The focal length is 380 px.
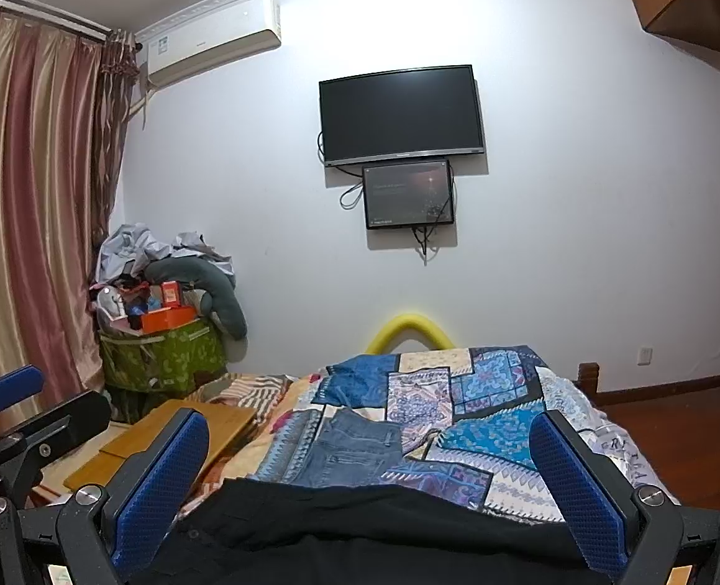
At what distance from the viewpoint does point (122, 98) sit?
1830mm

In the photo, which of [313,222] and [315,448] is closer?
[315,448]

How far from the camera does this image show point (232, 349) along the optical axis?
80.89 inches

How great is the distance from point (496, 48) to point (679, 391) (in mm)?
2099

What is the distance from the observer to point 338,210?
1.817 metres

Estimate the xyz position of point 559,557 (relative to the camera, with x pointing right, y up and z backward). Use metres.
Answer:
(0.250, -0.329, -0.348)

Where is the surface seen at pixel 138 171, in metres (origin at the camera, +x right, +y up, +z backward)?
(-1.368, 0.762, -2.010)

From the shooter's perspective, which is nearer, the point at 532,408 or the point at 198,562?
the point at 198,562

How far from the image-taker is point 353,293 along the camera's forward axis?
1866mm

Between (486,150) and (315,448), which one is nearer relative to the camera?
(315,448)

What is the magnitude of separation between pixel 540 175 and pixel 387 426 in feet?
4.511

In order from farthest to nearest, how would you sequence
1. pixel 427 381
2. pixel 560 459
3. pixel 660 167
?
1. pixel 660 167
2. pixel 427 381
3. pixel 560 459

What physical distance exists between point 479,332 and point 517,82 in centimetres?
123.6

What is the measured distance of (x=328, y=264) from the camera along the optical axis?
6.128ft

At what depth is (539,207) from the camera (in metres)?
1.618

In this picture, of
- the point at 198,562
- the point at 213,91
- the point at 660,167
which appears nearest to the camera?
the point at 198,562

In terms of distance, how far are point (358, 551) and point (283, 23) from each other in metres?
2.251

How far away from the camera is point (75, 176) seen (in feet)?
5.344

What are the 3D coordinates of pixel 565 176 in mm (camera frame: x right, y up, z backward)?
(960, 554, -1565)

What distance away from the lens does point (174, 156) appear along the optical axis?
1948 millimetres

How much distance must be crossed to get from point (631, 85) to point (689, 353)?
4.886ft

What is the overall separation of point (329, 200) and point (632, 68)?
1780 millimetres

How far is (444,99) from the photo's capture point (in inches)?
61.32
